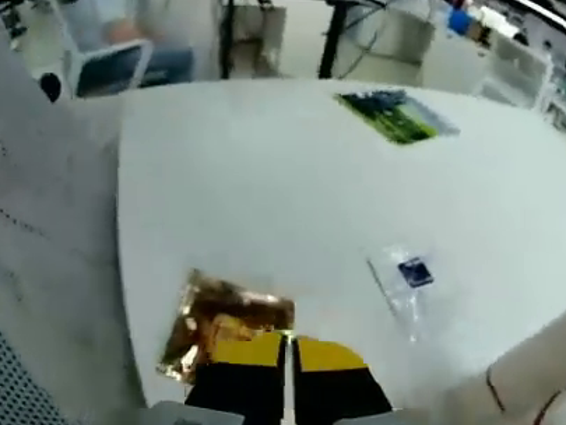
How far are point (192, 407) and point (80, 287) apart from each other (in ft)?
0.447

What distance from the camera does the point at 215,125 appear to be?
27.7cm

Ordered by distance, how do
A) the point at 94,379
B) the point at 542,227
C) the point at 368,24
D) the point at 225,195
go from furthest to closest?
the point at 368,24, the point at 542,227, the point at 225,195, the point at 94,379

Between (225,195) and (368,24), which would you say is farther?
(368,24)

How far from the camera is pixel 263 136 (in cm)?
27.5

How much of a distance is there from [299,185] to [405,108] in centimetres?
24.8

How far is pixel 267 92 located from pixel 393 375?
32.1 cm

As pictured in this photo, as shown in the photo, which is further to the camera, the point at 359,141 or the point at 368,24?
the point at 368,24

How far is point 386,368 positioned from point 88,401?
16.5 centimetres

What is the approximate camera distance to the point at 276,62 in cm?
172.6

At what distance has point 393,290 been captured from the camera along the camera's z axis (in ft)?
0.590

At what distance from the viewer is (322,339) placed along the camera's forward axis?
0.153m

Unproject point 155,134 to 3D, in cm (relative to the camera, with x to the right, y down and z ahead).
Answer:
(-12.0, -7.2, 25.4)

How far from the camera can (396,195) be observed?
0.246 m

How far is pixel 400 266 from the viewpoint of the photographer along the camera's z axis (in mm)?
194

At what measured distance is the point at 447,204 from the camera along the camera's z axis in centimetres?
25.0

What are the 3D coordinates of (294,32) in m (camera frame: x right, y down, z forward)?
(0.062, -1.106, 1.588)

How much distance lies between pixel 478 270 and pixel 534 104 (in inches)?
71.55

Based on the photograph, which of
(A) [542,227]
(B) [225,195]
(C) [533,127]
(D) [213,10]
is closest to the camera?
(B) [225,195]

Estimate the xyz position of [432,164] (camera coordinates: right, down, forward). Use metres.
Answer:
(0.164, -0.052, 0.293)

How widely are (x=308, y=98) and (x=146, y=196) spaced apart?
235mm

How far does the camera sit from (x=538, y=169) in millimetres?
369

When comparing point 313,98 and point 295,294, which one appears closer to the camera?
point 295,294
